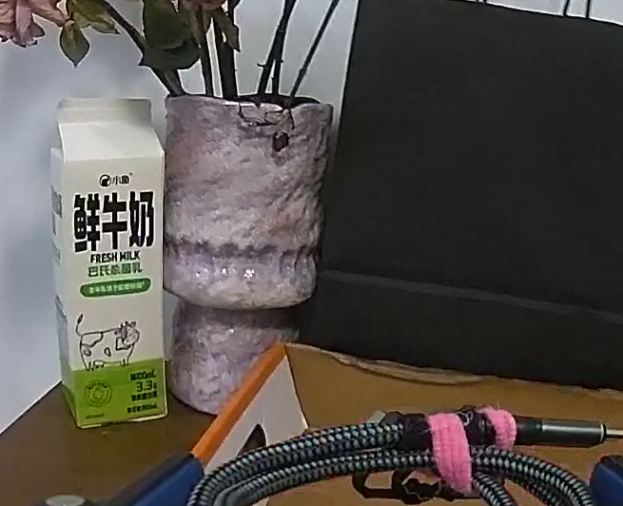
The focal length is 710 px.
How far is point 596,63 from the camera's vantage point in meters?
0.44

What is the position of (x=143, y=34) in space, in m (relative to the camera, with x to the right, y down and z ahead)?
(-0.123, -0.156, 0.482)

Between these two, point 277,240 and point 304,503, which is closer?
point 304,503

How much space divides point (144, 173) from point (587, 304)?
320 millimetres

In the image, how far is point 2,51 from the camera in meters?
0.63

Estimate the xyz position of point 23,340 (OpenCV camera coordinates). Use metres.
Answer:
(-0.303, 0.086, 0.695)

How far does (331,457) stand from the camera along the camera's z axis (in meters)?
0.16

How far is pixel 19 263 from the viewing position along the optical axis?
677 mm

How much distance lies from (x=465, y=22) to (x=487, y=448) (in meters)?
0.36

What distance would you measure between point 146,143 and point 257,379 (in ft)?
0.60

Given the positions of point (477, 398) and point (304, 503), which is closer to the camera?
point (304, 503)

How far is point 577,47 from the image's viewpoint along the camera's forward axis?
43.8 cm

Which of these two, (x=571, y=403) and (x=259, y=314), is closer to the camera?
(x=571, y=403)

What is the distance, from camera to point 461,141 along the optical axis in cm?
46.8

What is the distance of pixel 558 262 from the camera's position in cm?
46.7

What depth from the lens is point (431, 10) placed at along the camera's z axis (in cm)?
45.8

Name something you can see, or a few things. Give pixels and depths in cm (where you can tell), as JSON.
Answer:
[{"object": "black paper bag", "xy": [514, 190], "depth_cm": 46.6}, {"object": "open cardboard box", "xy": [593, 407]}, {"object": "milk carton", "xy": [109, 266], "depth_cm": 48.2}]

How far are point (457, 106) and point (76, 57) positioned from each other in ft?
0.85
